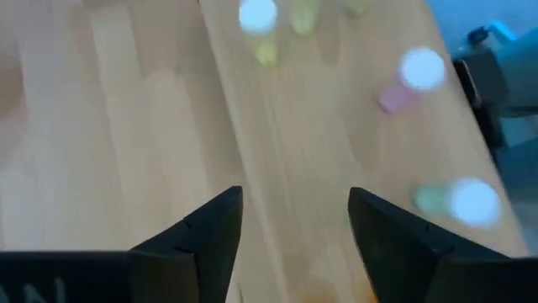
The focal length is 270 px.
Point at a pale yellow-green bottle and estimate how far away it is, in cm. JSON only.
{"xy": [299, 25], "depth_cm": 23.5}
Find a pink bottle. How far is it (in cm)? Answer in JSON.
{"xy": [421, 71], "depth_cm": 17.0}
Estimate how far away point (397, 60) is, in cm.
23.5
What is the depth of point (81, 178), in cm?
29.5
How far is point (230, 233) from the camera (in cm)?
8.8
